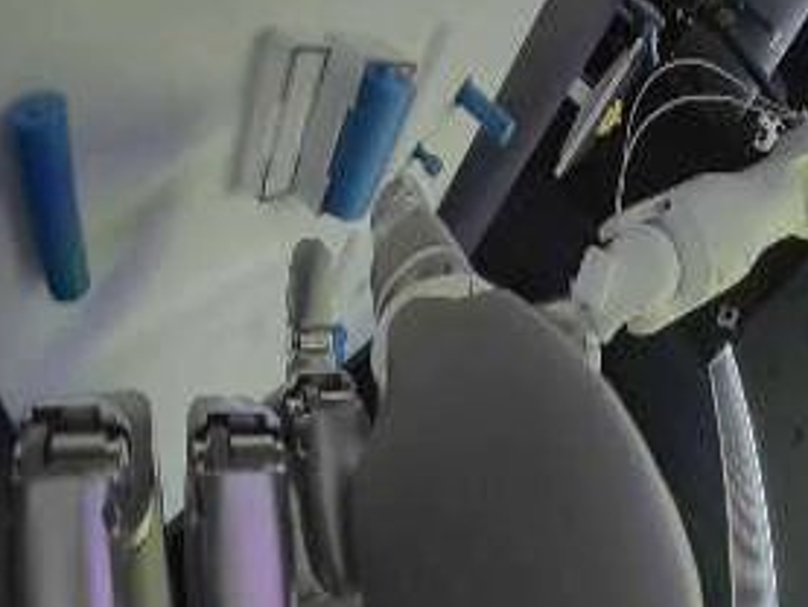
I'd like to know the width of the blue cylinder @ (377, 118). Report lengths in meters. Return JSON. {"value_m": 0.024}
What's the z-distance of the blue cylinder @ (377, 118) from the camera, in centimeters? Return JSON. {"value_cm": 15.3}
